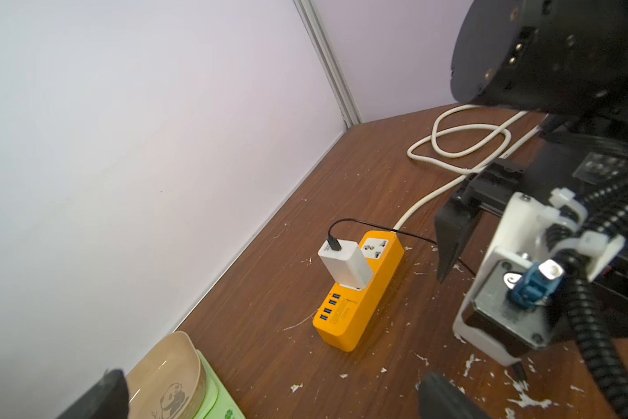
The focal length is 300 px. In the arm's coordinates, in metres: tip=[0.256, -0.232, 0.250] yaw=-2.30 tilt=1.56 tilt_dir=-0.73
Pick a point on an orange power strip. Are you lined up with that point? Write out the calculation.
Orange power strip: pixel (355, 296)
Going straight down, the gripper lands: below the image
Error right in the image ≈ -0.001 m
Error up in the image ≈ 0.219 m
Image right, in the arm's axes = (cos(yaw), sin(yaw)) = (cos(-2.30), sin(-2.30)) = (-0.666, -0.746)
Image up, in the arm's axes = (-sin(yaw), cos(yaw)) = (0.746, -0.666)
Move = error right × image right + error up × image up = -0.001 × (-0.666, -0.746) + 0.219 × (0.746, -0.666) = (0.164, -0.145) m
New position = tip + move = (0.256, -0.232) + (0.164, -0.145) = (0.420, -0.377) m
Length of the move = √(0.164² + (-0.145)²) = 0.219 m
Lined up (within 0.02 m)? 0.219 ≥ 0.02, so no
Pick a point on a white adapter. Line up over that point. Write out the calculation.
White adapter: pixel (344, 262)
Going straight down, the gripper lands: below the image
Error right in the image ≈ 0.007 m
Error up in the image ≈ 0.230 m
Image right, in the arm's axes = (cos(yaw), sin(yaw)) = (cos(-2.30), sin(-2.30)) = (-0.666, -0.746)
Image up, in the arm's axes = (-sin(yaw), cos(yaw)) = (0.746, -0.666)
Move = error right × image right + error up × image up = 0.007 × (-0.666, -0.746) + 0.230 × (0.746, -0.666) = (0.167, -0.158) m
New position = tip + move = (0.256, -0.232) + (0.167, -0.158) = (0.423, -0.390) m
Length of the move = √(0.167² + (-0.158)²) = 0.230 m
Lined up to begin with (within 0.02 m)? 0.230 ≥ 0.02, so no
